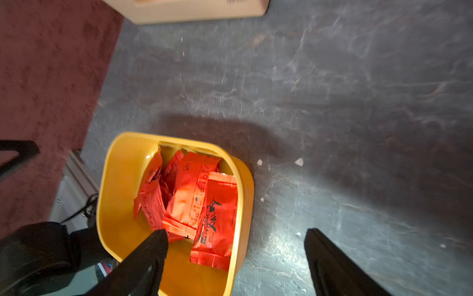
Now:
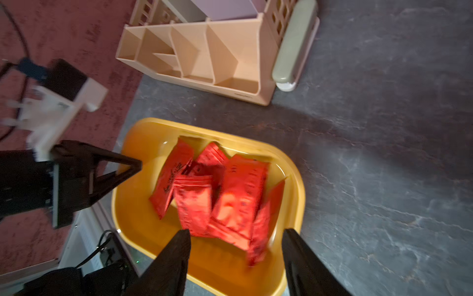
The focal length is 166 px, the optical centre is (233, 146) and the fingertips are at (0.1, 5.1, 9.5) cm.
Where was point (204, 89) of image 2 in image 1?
[192, 18]
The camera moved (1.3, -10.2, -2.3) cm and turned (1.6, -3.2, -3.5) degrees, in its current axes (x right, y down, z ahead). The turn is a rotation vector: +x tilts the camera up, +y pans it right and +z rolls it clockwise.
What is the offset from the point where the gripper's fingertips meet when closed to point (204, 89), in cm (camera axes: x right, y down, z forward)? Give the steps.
Same point in image 1: (192, 18)
Lens distortion: small
Corrected for the turn = (192, 18) rotated by (-1.6, 3.2, 3.5) degrees = (210, 25)
Shift in y = 25 - 89 = -64 px
Pixels from centre = 25 - 146 = -121 px
Depth = (focal length * move down - pixels from centre * move ahead) / shift = (166 * (-10.2) - (-121) * (-2.3)) / (-64) = (-1693.2 - 278.3) / (-64) = -1971.5 / (-64) = 30.8 cm
Right of the camera ≈ -5.4 cm
Down from the camera ≈ -9.8 cm
Offset = (right, down, depth) - fingertips = (-5.4, -9.8, 30.8) - (0.1, 5.1, 9.5) = (-5.5, -14.9, 21.3) cm
Between the fingers? no
